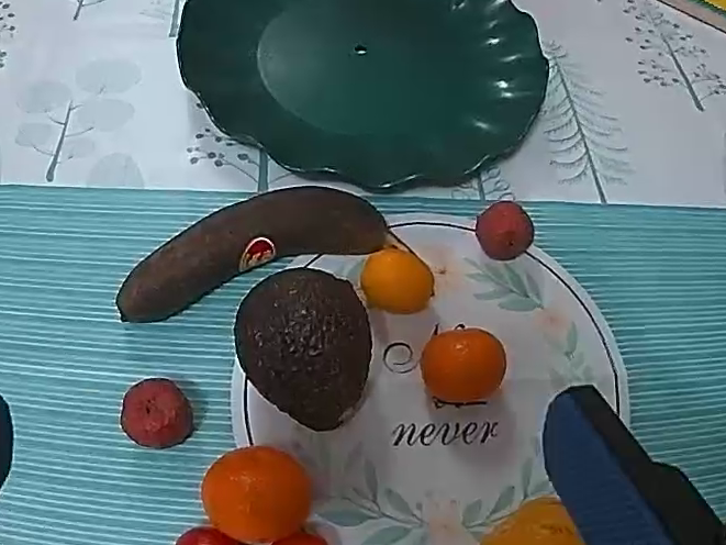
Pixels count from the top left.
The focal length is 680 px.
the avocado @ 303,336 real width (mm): 63
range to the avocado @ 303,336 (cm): 28
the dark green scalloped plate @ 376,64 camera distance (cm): 44
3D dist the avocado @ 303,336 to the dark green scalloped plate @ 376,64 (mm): 226
